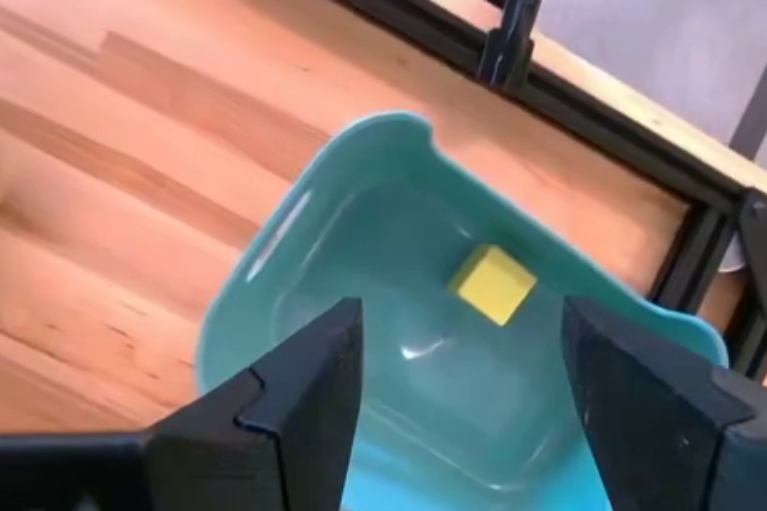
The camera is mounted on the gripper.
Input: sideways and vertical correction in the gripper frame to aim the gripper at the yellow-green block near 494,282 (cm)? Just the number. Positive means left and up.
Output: (-2.7, -6.6)
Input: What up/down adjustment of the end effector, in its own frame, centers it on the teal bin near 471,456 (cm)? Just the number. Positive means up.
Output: -17.2
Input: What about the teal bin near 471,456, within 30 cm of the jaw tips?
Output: yes
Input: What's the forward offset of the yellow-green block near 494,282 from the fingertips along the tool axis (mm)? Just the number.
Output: 147
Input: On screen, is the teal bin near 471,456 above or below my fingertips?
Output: below
